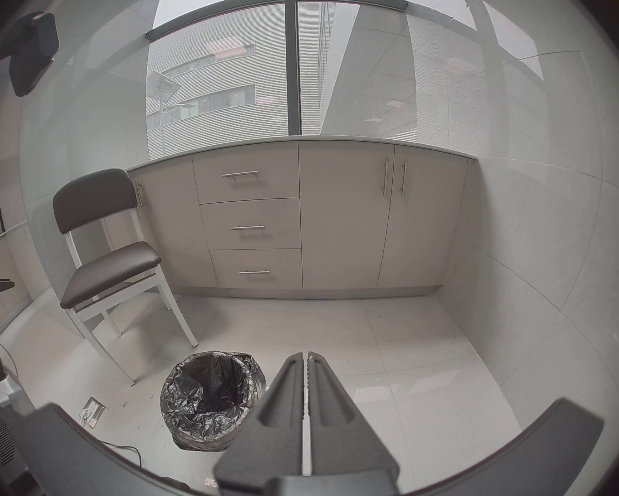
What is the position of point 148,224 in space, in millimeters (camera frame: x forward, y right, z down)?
(766, -838, -132)

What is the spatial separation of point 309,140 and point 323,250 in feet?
1.499

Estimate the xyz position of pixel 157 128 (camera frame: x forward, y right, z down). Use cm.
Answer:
(97.6, -111.4, -90.9)

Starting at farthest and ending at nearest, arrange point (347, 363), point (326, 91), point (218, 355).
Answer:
point (326, 91) > point (347, 363) > point (218, 355)

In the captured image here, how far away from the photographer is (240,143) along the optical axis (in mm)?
635

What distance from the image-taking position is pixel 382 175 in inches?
26.97

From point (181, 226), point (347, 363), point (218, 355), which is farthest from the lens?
point (181, 226)

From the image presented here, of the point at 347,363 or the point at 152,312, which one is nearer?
the point at 347,363

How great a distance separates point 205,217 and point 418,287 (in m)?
1.182

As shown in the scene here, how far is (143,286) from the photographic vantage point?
1.548ft

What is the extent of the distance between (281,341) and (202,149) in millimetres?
876

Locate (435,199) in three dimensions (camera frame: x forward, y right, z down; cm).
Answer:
(71.4, 55.3, -21.6)

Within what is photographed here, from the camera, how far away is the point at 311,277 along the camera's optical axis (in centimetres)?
88.0

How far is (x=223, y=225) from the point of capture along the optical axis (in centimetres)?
77.5

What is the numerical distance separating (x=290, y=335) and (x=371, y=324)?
385mm

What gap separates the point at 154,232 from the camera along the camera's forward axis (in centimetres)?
78.4

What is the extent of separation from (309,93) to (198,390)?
1442 millimetres

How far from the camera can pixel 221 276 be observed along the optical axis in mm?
887

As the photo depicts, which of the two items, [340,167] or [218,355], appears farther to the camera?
[340,167]

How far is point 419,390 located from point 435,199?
0.763 meters

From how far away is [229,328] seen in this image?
2.595ft

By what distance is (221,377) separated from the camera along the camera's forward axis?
0.392m
